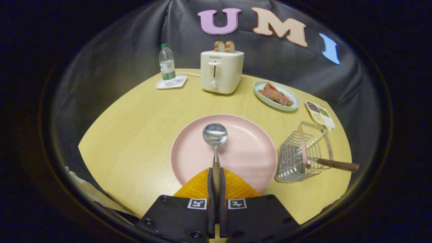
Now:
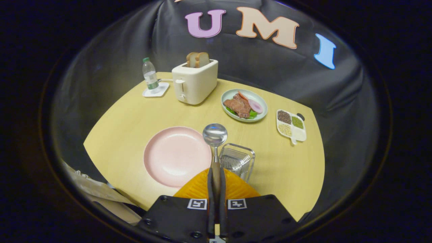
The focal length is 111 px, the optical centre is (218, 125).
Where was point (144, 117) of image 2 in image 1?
[160, 110]
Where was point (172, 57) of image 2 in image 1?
[184, 53]
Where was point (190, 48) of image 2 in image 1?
[204, 44]
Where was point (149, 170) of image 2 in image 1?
[180, 179]
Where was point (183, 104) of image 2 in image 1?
[210, 93]
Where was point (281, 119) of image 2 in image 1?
[312, 109]
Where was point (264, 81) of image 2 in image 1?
[282, 76]
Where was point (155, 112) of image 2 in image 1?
[175, 103]
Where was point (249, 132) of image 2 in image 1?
[292, 120]
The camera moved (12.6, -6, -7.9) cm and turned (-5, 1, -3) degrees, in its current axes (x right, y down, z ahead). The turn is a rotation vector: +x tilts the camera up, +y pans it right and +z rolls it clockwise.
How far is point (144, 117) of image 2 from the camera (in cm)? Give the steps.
Match in image 1: (160, 110)
Lens distortion: too large to triangulate
Depth by eye: about 40.0 cm
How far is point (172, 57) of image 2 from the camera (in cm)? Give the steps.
Match in image 1: (184, 53)
Lens distortion: too large to triangulate
Depth by eye: about 63.7 cm
